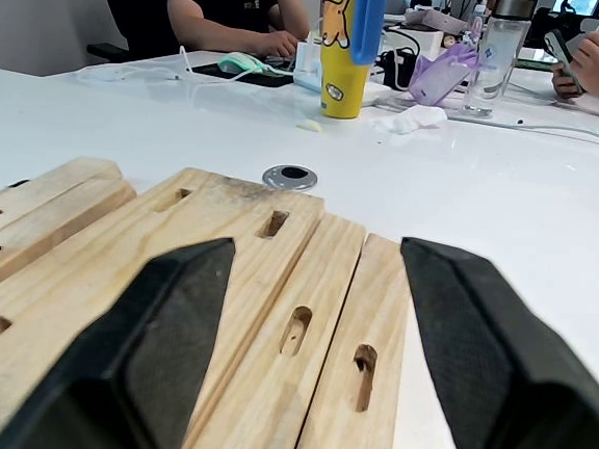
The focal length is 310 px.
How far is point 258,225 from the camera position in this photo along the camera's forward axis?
8.81 inches

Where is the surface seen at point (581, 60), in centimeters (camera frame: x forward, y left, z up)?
(64.9, -58.9, 34.2)

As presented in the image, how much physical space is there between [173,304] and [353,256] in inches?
5.99

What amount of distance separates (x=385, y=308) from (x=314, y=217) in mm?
91

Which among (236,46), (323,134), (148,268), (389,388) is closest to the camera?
(148,268)

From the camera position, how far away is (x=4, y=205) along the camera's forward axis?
223 millimetres

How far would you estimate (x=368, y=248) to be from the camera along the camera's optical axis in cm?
21.3

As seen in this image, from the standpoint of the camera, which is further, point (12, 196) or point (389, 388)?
point (12, 196)

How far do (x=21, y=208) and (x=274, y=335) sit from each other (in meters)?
0.20

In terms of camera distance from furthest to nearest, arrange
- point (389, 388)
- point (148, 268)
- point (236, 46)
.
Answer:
point (236, 46) → point (389, 388) → point (148, 268)

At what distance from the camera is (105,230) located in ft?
0.69

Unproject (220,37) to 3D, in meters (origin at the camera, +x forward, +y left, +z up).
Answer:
(0.960, 0.230, 0.548)

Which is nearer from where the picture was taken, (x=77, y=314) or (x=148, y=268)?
(x=148, y=268)

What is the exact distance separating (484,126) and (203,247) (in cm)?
59.5

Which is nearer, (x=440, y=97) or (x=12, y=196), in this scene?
(x=12, y=196)

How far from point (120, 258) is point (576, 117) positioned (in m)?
0.82

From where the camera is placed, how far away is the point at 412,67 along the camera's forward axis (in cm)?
69.7

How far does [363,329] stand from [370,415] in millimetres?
41

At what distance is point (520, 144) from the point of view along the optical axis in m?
0.48

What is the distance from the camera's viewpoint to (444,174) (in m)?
0.38

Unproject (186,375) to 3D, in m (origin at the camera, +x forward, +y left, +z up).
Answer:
(0.071, 0.025, -0.034)

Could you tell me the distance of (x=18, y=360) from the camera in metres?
0.13

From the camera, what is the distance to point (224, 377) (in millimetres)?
132
